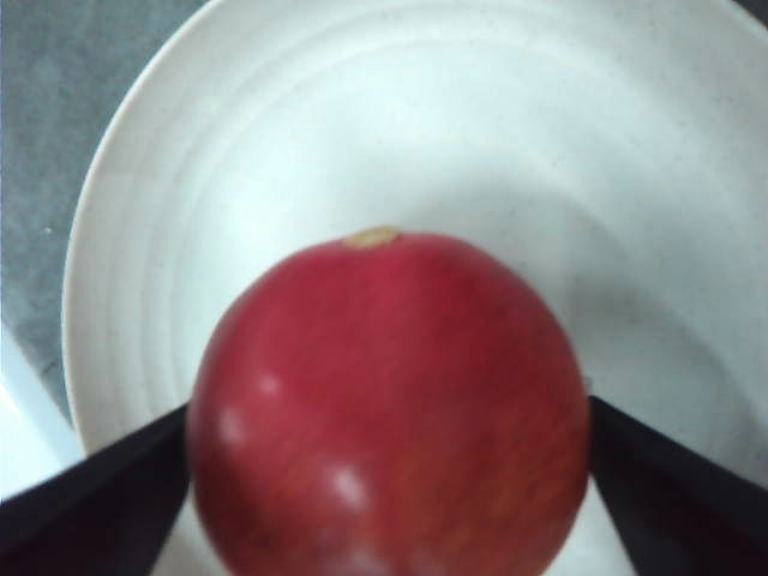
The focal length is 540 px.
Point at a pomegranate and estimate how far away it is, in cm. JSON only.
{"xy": [384, 395], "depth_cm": 7.9}
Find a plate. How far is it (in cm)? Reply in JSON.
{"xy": [480, 144], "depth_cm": 13.6}
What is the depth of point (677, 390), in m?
0.127
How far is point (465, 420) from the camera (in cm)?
7.9
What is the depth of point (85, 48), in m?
0.176
